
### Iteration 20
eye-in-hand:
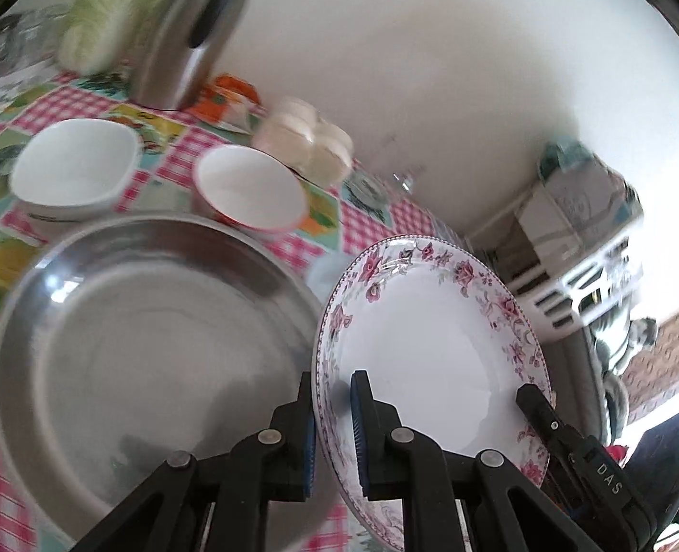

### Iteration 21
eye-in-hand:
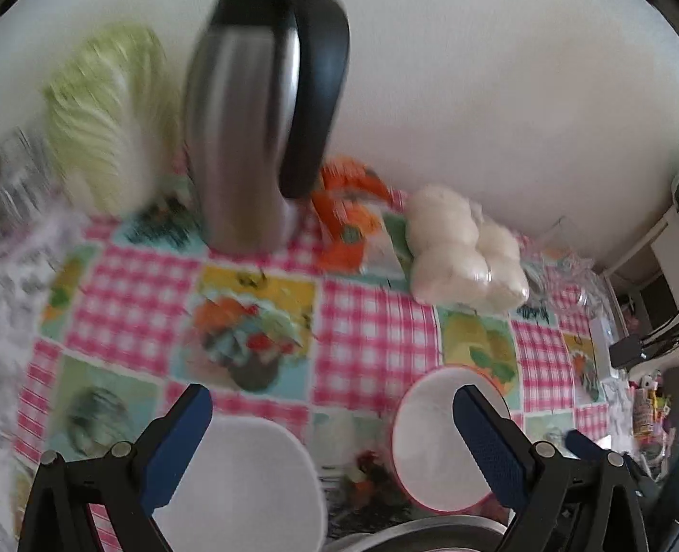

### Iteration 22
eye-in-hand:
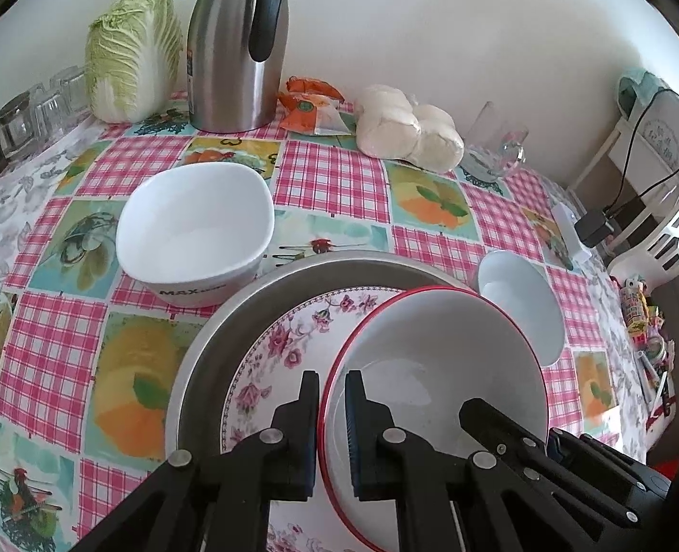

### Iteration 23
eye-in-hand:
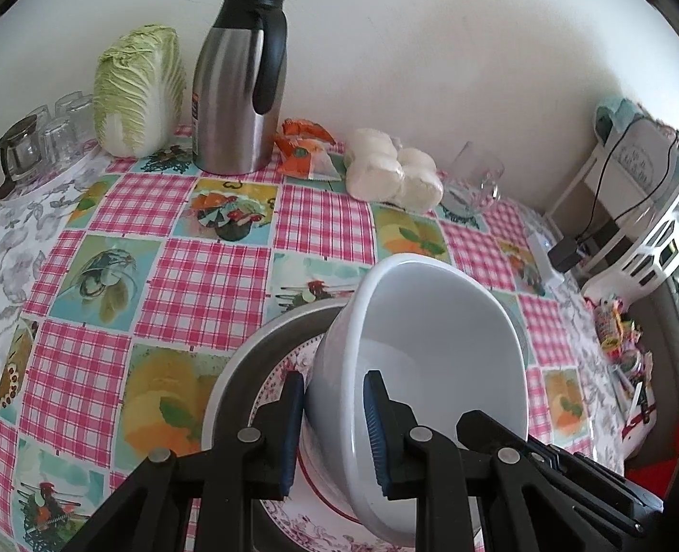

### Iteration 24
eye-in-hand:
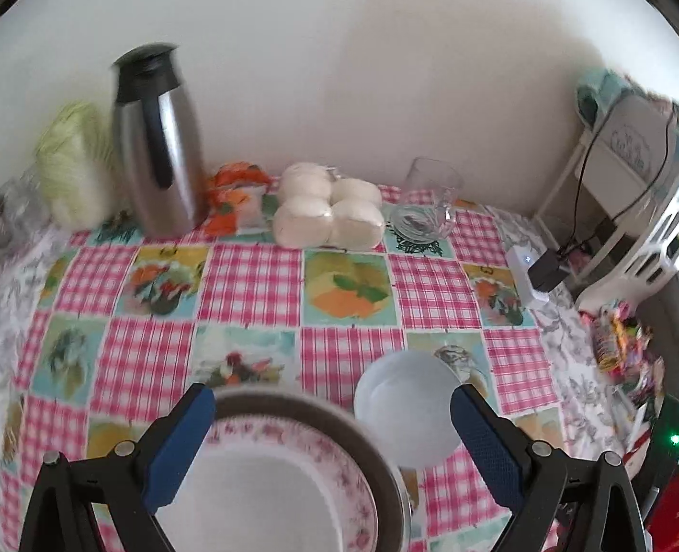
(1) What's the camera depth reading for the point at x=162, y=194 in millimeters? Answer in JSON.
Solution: {"estimate_mm": 328}
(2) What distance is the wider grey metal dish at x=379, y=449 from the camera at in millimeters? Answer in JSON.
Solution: {"estimate_mm": 202}
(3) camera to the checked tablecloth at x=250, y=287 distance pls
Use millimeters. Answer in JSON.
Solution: {"estimate_mm": 348}
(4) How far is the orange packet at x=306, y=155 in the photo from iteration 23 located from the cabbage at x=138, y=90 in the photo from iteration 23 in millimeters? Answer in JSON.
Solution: {"estimate_mm": 260}
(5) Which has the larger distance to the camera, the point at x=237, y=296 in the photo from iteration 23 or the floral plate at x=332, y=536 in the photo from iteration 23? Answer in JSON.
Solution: {"estimate": "point at x=237, y=296 in the photo from iteration 23"}
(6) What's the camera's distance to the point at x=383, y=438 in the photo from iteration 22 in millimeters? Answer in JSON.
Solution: {"estimate_mm": 73}
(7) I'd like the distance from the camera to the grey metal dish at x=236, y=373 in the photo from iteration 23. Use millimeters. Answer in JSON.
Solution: {"estimate_mm": 181}
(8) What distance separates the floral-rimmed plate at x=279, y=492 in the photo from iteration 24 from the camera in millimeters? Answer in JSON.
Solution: {"estimate_mm": 195}
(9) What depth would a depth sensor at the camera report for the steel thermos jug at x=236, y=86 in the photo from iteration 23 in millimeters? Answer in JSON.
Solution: {"estimate_mm": 290}
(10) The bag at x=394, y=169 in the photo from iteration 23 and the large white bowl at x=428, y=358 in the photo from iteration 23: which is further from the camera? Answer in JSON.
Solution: {"estimate": "bag"}
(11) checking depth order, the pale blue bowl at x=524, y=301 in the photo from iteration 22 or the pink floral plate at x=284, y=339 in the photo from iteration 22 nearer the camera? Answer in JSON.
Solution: {"estimate": "pink floral plate"}
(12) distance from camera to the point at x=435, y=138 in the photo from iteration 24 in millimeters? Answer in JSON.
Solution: {"estimate_mm": 497}
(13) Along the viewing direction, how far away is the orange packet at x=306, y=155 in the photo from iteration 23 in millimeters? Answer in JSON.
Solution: {"estimate_mm": 386}
